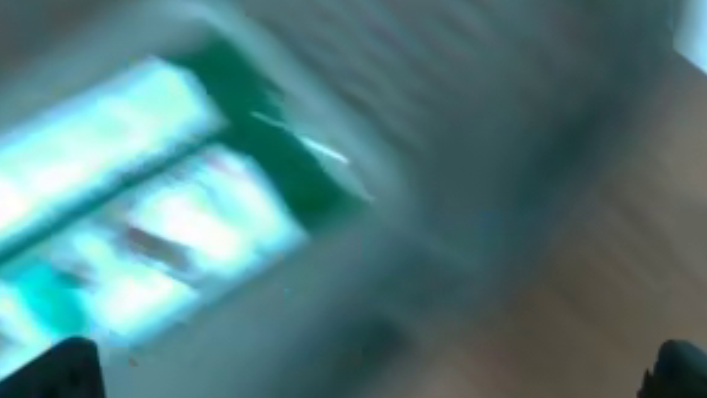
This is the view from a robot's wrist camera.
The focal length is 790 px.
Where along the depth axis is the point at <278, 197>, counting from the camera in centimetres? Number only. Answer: 45.0
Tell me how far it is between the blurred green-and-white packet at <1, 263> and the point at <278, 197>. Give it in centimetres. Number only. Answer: 14.7
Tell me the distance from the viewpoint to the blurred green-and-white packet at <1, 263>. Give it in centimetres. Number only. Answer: 41.5
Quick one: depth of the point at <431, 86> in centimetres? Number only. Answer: 42.2
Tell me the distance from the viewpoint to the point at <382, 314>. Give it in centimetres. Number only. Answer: 44.1
